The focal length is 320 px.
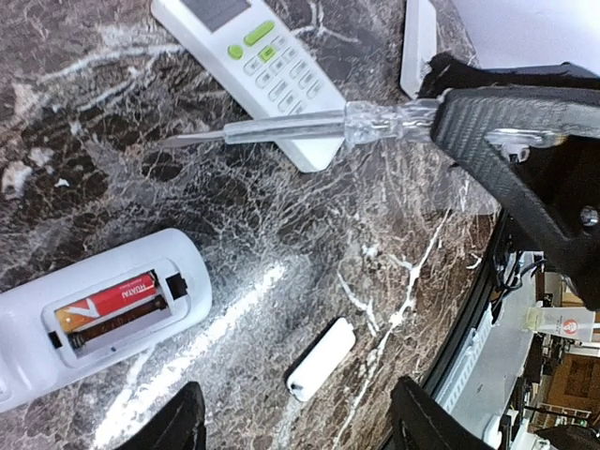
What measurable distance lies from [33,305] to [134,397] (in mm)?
69

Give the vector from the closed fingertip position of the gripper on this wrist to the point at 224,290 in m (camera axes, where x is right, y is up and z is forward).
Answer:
(-0.037, 0.021, 0.069)

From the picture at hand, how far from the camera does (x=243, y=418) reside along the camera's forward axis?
0.165m

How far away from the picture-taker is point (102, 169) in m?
0.125

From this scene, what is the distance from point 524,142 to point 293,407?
19.4 cm

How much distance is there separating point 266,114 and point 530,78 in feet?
0.410

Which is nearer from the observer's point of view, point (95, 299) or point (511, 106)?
point (511, 106)

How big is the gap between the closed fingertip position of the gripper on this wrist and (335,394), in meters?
0.139

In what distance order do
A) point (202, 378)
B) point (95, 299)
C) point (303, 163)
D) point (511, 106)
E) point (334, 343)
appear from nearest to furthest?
point (511, 106)
point (95, 299)
point (202, 378)
point (303, 163)
point (334, 343)

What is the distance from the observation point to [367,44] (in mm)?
241

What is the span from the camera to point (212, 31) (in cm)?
13.9

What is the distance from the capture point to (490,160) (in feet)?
0.250

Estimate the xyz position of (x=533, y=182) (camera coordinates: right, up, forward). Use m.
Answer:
(0.092, 0.017, 0.098)

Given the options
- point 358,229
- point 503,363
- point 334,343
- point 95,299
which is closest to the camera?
point 95,299

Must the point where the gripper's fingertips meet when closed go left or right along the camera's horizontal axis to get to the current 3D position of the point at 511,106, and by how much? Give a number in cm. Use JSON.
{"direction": "right", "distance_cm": 5.4}

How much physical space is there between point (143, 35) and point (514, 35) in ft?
1.937

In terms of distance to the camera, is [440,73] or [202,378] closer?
[440,73]

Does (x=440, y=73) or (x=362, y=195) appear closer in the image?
(x=440, y=73)

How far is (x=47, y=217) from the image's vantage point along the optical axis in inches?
4.29

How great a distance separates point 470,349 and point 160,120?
0.421m

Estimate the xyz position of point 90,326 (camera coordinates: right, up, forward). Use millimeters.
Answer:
(-78, -39, 103)

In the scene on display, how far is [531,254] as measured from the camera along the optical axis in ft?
1.812

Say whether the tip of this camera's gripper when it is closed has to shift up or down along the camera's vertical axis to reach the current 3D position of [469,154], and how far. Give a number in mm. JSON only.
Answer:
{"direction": "up", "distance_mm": 74}

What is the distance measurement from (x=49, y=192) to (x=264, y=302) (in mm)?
124

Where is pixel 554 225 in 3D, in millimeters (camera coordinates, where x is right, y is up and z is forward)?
(83, 0, 78)

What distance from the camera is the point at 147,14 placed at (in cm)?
13.2

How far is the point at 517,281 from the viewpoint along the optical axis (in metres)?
0.455
